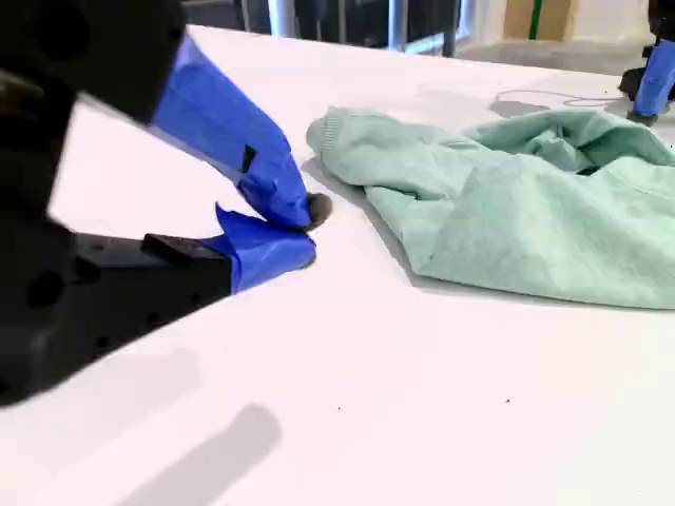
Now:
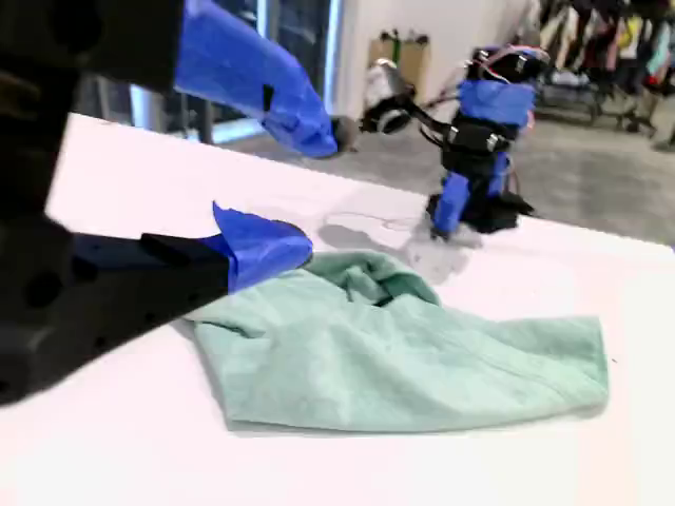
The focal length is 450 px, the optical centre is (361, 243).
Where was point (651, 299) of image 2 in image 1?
out of view
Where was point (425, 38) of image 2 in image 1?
out of view
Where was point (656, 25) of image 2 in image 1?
out of view
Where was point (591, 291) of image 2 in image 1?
out of view
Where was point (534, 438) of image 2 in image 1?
out of view
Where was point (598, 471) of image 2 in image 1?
out of view
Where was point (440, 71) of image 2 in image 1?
out of view
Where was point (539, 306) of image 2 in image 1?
out of view
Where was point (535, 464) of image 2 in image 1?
out of view
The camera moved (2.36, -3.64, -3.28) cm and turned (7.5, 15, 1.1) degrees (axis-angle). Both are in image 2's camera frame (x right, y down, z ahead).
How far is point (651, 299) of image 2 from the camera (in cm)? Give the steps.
In image 1: out of view, so can't triangulate
Depth by eye ≈ 36.8 cm
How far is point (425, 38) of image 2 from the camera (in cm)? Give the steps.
In image 1: out of view, so can't triangulate
Depth by eye ≈ 299.9 cm
